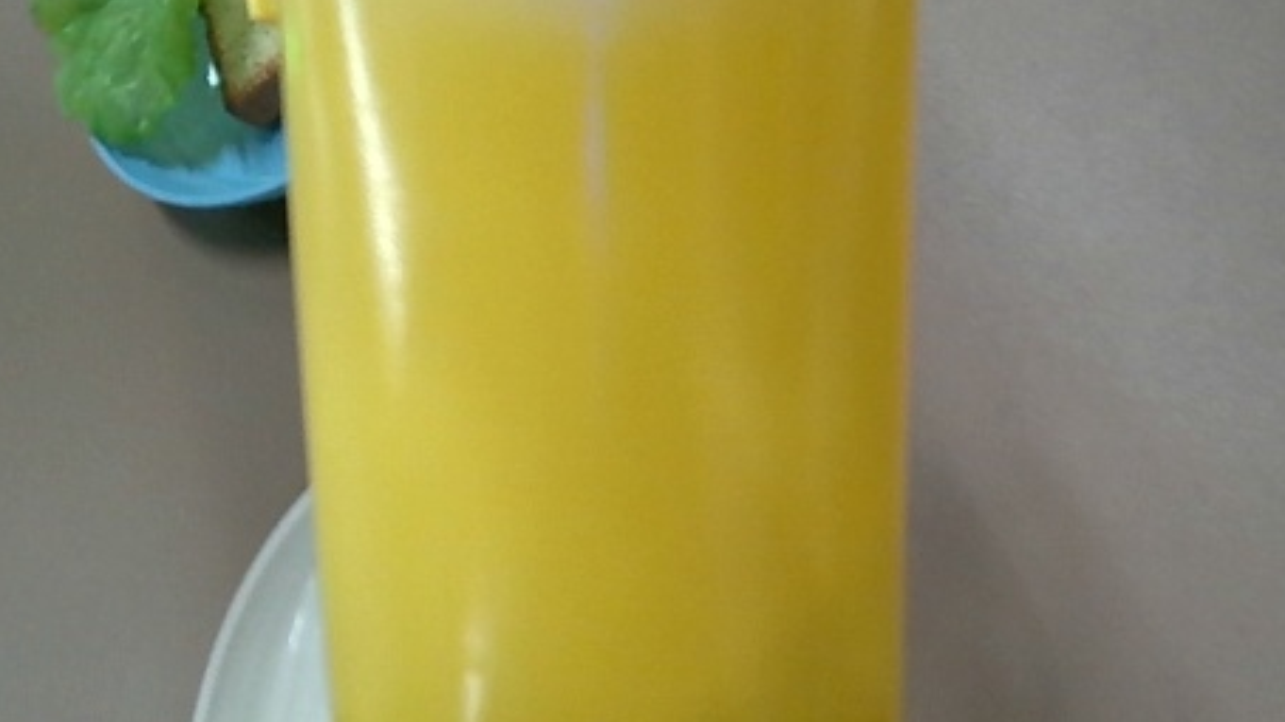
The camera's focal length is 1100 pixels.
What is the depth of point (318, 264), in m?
0.08
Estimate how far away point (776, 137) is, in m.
0.08
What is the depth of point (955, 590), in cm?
25.7
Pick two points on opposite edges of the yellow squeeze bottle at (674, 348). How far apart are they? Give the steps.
Real span: about 4.7 cm
Opposite edges: (301, 348), (904, 348)
Apparent span = 904 - 301 = 603 px
